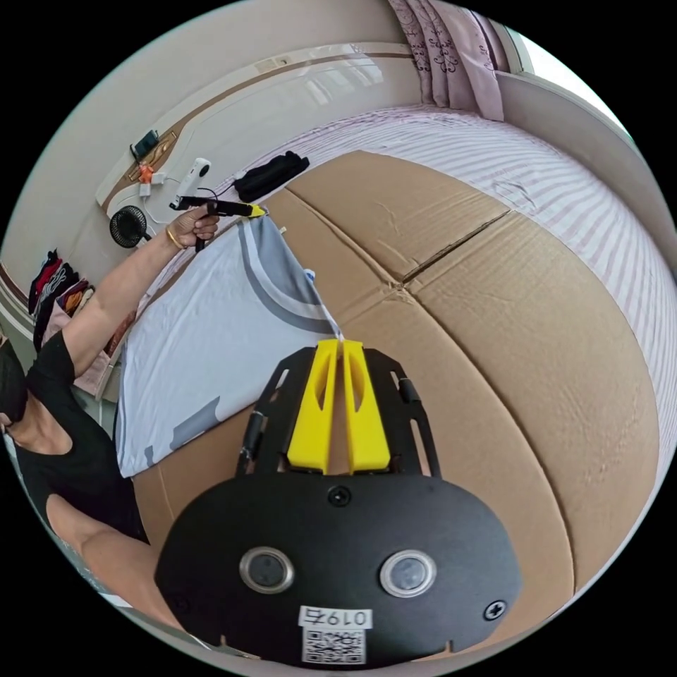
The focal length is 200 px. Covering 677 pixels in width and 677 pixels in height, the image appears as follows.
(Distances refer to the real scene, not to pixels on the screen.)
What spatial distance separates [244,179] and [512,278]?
97.0 cm

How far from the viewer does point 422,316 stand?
7.80 inches

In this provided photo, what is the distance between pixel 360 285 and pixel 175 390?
342 mm

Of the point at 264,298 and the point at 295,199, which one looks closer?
the point at 264,298

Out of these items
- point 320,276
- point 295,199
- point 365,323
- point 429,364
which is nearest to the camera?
point 429,364

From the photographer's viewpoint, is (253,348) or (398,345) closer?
(398,345)

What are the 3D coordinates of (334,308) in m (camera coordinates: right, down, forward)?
(-0.005, -0.046, 0.237)

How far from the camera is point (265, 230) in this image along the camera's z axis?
35.8cm

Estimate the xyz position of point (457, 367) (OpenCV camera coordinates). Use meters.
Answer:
(0.113, 0.020, 0.169)

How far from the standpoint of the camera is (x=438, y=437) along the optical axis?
0.502 ft

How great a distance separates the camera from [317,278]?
265mm

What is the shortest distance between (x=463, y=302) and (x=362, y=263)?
137 mm

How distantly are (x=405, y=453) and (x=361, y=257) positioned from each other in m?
0.251

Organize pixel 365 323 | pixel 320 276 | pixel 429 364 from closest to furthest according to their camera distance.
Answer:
pixel 429 364, pixel 365 323, pixel 320 276

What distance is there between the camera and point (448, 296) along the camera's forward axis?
0.196 meters

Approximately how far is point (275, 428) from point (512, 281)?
27.6 centimetres

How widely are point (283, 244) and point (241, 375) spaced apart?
234 mm

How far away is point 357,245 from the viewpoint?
10.48 inches

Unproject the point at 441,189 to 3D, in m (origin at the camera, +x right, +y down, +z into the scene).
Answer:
(0.186, -0.285, 0.264)

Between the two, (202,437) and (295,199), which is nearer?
(202,437)

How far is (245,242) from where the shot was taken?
0.363 metres

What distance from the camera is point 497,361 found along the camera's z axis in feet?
0.515

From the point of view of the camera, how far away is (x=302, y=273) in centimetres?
26.8
